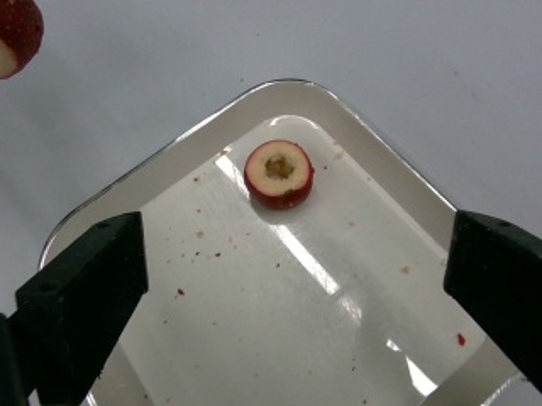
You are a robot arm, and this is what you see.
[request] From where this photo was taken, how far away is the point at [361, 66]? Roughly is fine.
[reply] 19 cm.
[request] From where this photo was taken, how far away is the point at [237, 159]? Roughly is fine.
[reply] 18 cm.
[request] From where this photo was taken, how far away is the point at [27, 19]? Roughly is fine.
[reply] 10 cm.
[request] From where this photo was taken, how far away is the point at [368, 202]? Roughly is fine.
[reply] 16 cm.
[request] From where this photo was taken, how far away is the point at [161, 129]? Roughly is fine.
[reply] 19 cm.
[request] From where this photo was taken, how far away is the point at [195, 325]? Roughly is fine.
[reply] 15 cm.
